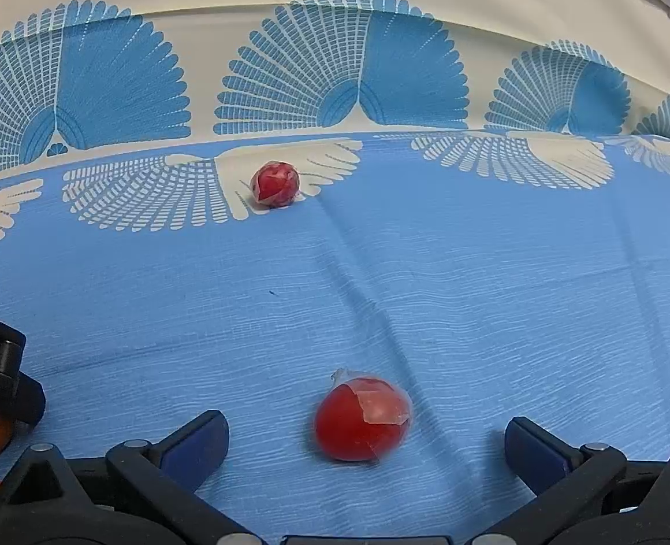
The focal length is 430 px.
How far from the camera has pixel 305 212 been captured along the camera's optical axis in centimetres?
27.7

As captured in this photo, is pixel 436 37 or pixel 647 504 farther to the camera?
pixel 436 37

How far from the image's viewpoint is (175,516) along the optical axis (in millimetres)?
61

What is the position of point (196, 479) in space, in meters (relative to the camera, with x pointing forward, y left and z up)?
(0.104, 0.039, -0.055)

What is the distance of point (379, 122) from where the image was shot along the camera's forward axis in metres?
0.437

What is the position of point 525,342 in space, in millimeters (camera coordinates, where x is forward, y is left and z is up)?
(179, -85, -30)

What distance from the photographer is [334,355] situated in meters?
0.174

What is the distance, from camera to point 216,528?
0.192 feet

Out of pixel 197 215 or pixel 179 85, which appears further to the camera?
pixel 179 85

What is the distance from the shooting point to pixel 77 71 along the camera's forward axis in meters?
0.323

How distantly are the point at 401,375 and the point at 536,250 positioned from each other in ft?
0.453

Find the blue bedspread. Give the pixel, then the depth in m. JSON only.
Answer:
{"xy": [545, 307], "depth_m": 0.200}

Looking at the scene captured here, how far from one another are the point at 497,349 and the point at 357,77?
0.334 meters

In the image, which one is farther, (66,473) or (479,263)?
(479,263)

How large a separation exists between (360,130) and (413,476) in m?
0.367

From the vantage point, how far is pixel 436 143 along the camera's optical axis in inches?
15.74

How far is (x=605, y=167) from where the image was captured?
0.389 metres

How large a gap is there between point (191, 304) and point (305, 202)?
0.388 ft
